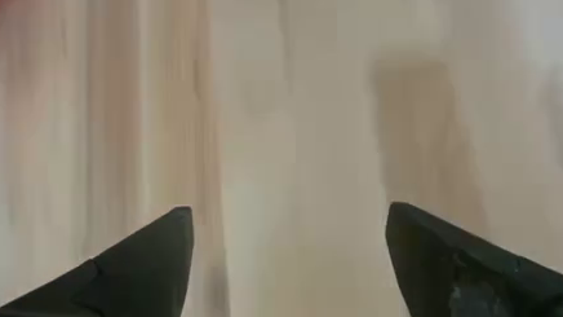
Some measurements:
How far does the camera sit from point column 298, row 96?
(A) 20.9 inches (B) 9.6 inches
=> B
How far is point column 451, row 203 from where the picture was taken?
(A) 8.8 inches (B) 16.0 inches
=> A
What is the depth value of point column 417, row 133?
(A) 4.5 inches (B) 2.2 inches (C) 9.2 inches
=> C
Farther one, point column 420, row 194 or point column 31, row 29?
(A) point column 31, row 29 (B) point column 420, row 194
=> A
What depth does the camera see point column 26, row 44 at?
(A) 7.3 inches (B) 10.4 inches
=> B
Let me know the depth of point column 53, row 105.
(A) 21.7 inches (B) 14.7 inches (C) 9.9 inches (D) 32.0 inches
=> C
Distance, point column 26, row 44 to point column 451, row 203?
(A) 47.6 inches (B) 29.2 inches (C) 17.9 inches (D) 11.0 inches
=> D
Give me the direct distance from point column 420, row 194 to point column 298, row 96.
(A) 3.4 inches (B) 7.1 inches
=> A
